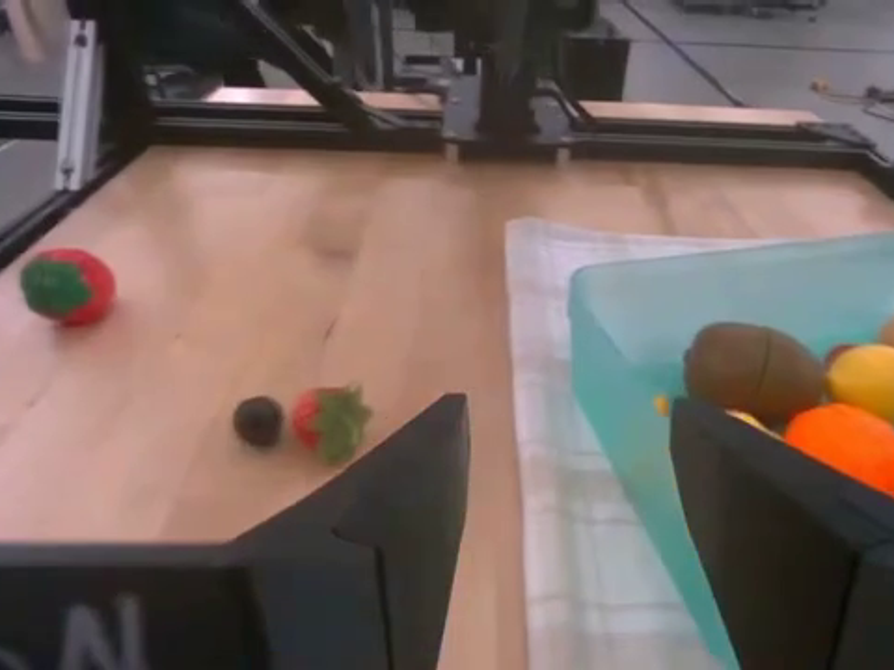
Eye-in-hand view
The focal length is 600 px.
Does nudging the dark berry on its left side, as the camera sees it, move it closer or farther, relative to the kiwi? closer
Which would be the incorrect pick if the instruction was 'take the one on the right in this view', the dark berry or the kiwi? the dark berry
